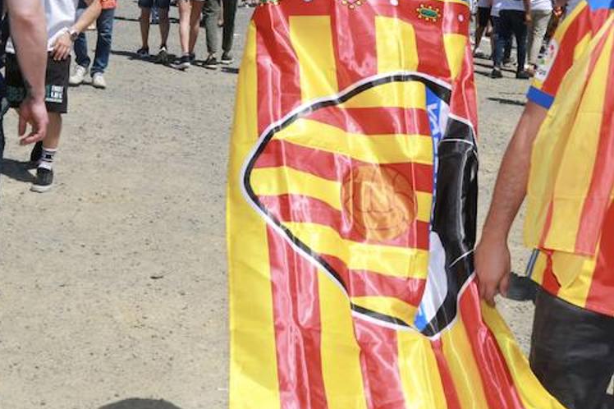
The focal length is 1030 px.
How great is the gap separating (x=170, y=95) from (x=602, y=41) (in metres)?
7.84

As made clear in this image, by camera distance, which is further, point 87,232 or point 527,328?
point 87,232

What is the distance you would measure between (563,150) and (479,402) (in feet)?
2.41

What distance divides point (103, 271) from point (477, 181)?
2.69 meters

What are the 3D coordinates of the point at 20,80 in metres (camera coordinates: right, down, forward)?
(-1.35, -0.59, 4.96)

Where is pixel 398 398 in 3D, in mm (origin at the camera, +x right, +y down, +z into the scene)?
(249, 524, 2821)

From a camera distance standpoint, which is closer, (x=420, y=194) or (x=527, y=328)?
(x=420, y=194)

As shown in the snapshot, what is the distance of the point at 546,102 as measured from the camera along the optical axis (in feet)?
9.03

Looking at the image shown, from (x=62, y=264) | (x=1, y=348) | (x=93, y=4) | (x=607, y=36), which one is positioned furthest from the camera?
(x=93, y=4)

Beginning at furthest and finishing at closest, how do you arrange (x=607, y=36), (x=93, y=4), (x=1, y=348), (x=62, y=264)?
(x=93, y=4)
(x=62, y=264)
(x=1, y=348)
(x=607, y=36)

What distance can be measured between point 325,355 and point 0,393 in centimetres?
165

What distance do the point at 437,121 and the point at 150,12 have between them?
32.2 ft

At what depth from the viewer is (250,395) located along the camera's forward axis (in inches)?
110

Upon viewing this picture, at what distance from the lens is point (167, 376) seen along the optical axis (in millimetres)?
4191

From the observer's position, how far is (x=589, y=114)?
104 inches

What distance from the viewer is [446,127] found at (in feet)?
9.94

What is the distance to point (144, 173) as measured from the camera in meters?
7.18

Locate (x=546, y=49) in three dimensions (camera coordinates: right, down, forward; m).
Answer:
(0.69, -0.45, 2.92)

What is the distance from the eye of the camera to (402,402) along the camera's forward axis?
9.25 ft

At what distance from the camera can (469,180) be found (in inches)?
121

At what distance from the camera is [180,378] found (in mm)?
4184

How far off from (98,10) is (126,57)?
5.57m

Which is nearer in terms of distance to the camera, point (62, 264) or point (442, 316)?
point (442, 316)
